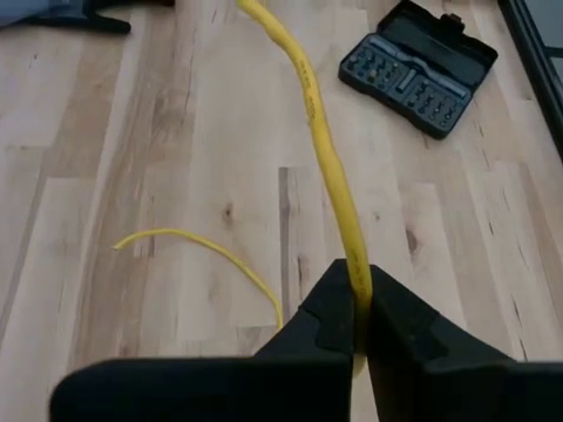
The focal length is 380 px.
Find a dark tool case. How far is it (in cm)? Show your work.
Location: (418, 65)
Edges: (373, 32), (473, 94)
Apparent size = √((473 − 373)² + (94 − 32)²) = 118 px
Actual size ≈ 15.1 cm
Distance from the camera = focal length × actual size / apparent size = 380 × 15.1 / 118 = 48.6 cm
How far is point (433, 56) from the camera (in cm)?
50.3
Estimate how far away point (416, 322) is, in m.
0.070
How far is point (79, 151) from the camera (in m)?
0.377
